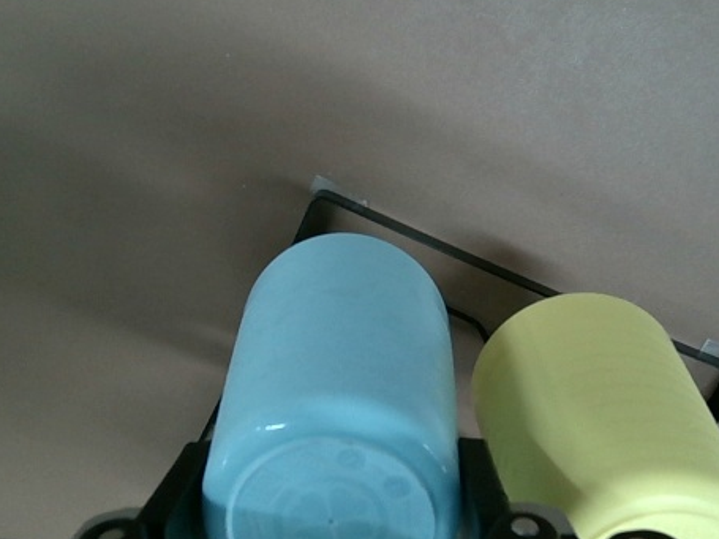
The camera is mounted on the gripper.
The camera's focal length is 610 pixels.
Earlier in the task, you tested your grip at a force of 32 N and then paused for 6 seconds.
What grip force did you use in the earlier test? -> I used a grip force of 32 N.
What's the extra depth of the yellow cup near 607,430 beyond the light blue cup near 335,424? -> about 3.9 cm
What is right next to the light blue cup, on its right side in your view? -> A pale yellow cup.
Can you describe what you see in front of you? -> Two cups, one light blue and one pale yellow, sit side by side with their bases facing the camera. A thin black wire frame is behind them, against a plain greyish-brown surface. Some black parts are visible along the bottom edge of the view.
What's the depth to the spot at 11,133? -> about 28.1 cm
